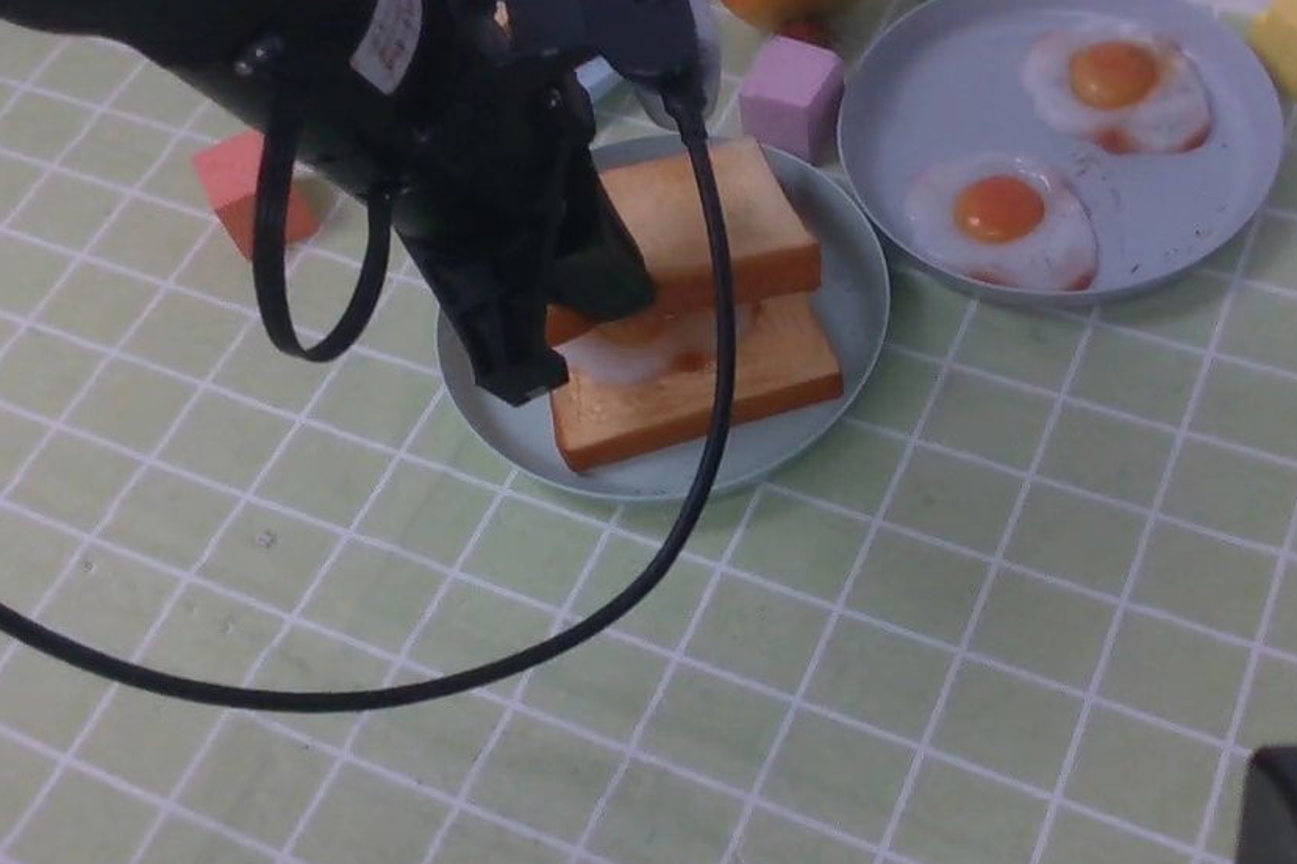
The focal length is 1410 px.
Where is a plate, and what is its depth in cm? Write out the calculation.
Pixel: (935, 103)
Edges: (854, 188), (1271, 84)
Apparent size = √((1271 − 854)² + (188 − 84)²) = 430 px
Physical size ≈ 18.4 cm
Distance = focal length × physical size ÷ apparent size = 1410 × 18.4 ÷ 430 = 60.3 cm
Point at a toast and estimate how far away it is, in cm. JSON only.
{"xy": [622, 424], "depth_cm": 55.4}
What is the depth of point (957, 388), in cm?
57.1
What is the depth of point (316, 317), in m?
0.627
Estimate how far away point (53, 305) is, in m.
0.647
